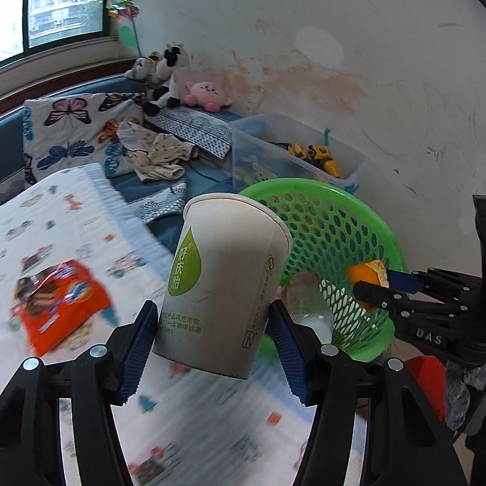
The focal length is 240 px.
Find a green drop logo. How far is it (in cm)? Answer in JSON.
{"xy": [185, 275], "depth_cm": 10.8}
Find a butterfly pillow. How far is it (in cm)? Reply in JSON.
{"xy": [70, 131], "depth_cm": 80.5}
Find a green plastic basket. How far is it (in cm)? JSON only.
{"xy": [336, 233], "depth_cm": 36.2}
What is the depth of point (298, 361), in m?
0.074
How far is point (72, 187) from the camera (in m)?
0.368
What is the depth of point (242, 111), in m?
0.978
